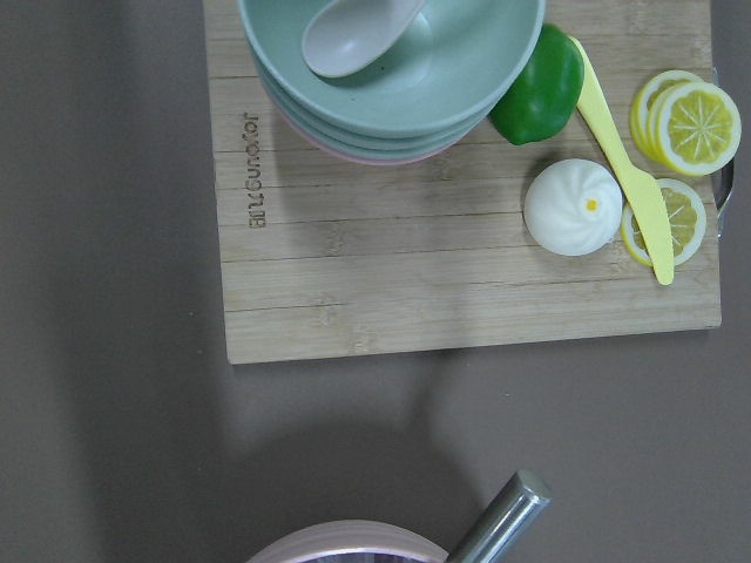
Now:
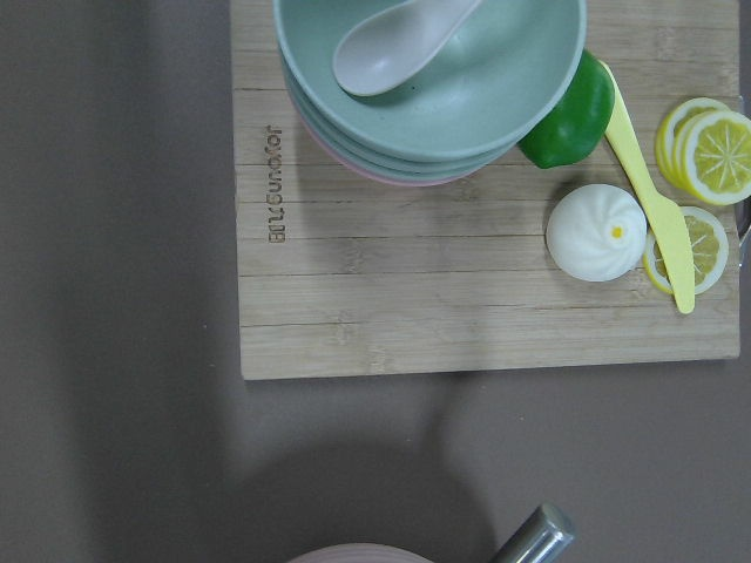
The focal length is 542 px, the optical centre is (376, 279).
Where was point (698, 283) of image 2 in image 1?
[677, 254]
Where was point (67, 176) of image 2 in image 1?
[50, 170]
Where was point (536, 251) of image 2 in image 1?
[515, 228]
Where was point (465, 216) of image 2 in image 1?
[443, 195]
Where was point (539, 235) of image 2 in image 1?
[517, 212]
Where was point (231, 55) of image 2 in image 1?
[206, 45]
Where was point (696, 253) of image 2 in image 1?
[674, 225]
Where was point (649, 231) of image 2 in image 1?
[626, 204]
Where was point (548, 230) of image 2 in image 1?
[525, 207]
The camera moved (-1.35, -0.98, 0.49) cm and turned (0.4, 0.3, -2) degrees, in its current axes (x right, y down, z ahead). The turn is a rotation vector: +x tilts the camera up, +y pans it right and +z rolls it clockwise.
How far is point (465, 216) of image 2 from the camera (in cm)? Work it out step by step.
Same point in image 1: (443, 195)
Lens distortion: small
Corrected for the turn = (443, 195) rotated by (-0.4, -0.3, 2) degrees = (443, 201)
Parallax in x = 443 - 465 = -22 px
Pixels from centre = 443 - 376 = 67 px
Depth = (focal length * move right - pixels from centre * move ahead) / parallax = (542 * (-1.35) - 67 * 0.49) / (-22) = (-731.7 - 32.83) / (-22) = -764.53 / (-22) = 34.8 cm
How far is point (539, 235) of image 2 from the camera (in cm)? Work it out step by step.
Same point in image 1: (517, 212)
Lens distortion: small
Corrected for the turn = (517, 212) rotated by (-0.4, -0.3, 2) degrees = (516, 221)
Parallax in x = 516 - 539 = -23 px
Pixels from centre = 516 - 376 = 140 px
Depth = (focal length * move right - pixels from centre * move ahead) / parallax = (542 * (-1.35) - 140 * 0.49) / (-23) = (-731.7 - 68.6) / (-23) = -800.3 / (-23) = 34.8 cm
